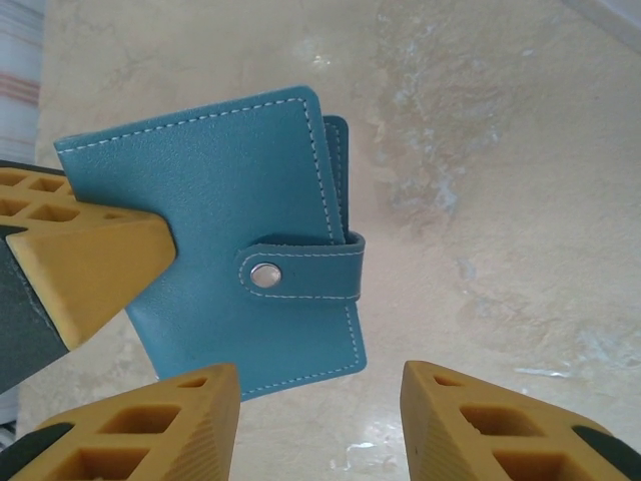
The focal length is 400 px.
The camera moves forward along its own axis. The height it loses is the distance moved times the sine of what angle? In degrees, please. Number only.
59
